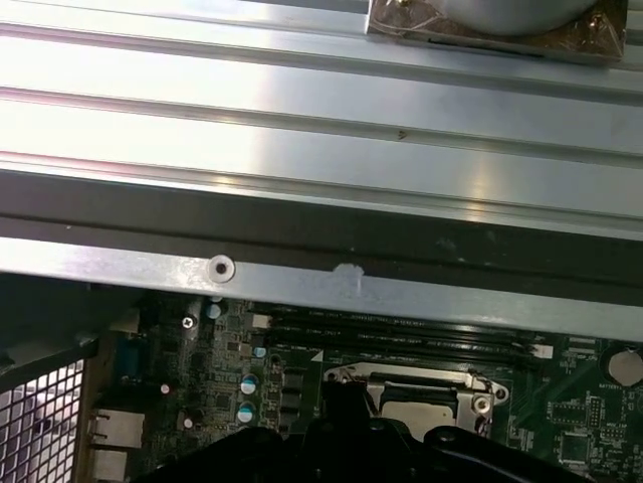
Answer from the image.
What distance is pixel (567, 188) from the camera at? 0.251 m
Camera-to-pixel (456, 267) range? 0.072 m
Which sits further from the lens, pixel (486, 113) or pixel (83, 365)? pixel (486, 113)
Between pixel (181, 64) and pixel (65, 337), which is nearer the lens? pixel (65, 337)
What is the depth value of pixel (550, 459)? 0.219 m
